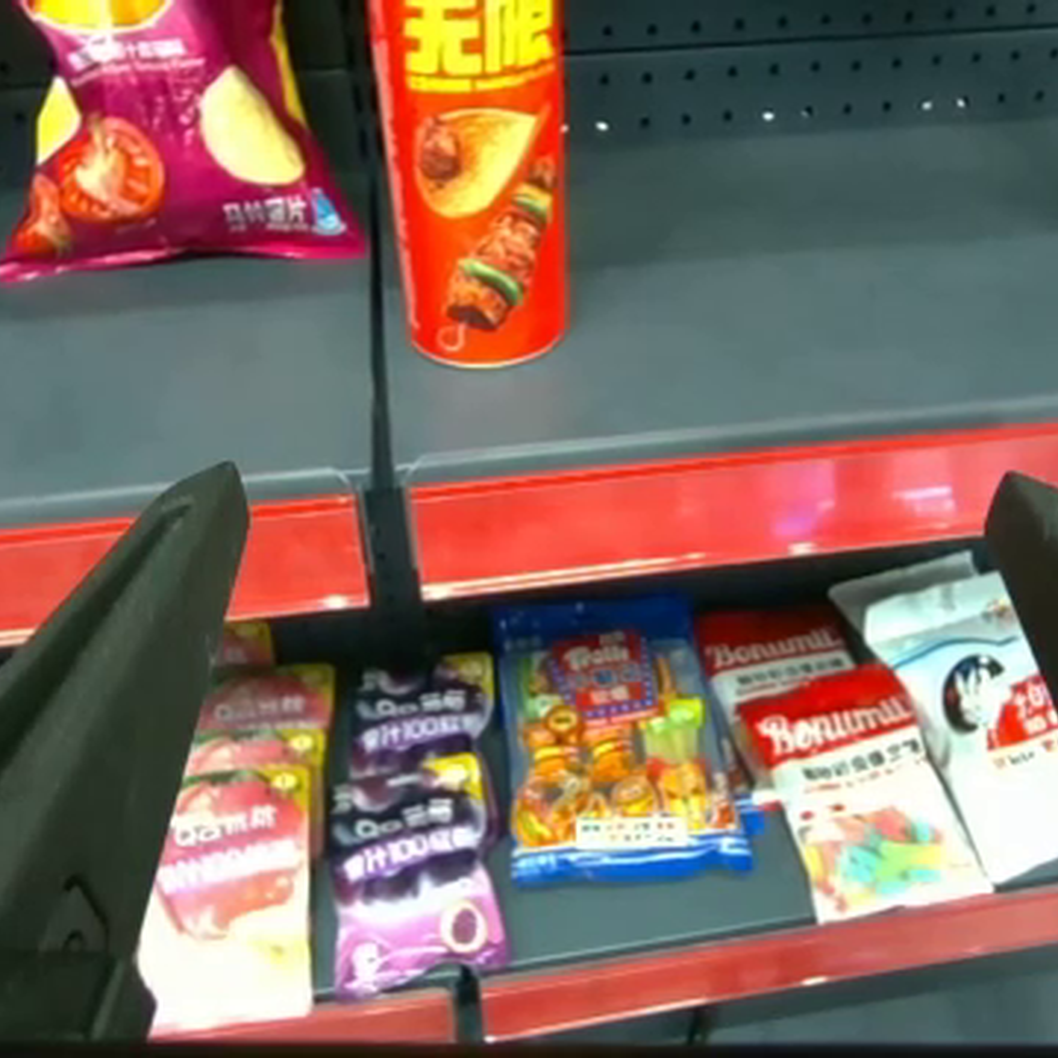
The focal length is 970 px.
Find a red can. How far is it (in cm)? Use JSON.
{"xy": [471, 83], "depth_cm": 31.5}
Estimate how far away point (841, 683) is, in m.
0.722
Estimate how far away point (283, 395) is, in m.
0.372
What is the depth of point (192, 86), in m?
0.410
